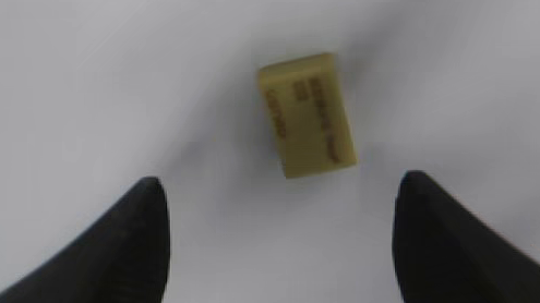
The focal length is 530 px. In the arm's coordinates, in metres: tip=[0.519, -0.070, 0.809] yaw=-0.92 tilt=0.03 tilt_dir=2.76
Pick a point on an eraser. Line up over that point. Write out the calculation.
Eraser: pixel (301, 92)
Going straight down, the gripper lands at: (283, 156)
Offset right in the image ~ 0.005 m
Offset up in the image ~ 0.019 m
Image right, in the arm's axes = (cos(yaw), sin(yaw)) = (cos(-0.92), sin(-0.92)) = (0.606, -0.796)
Image up, in the arm's axes = (-sin(yaw), cos(yaw)) = (0.796, 0.606)
Move = offset right * image right + offset up * image up = 0.005 * (0.606, -0.796) + 0.019 * (0.796, 0.606) = (0.018, 0.008) m
Target = tip + move = (0.519, -0.070) + (0.018, 0.008) = (0.537, -0.062) m
Length of the move = sqrt(0.018**2 + 0.008**2) = 0.01970 m
Lined up already (within 0.02 m)? 0.01970 < 0.02, so yes
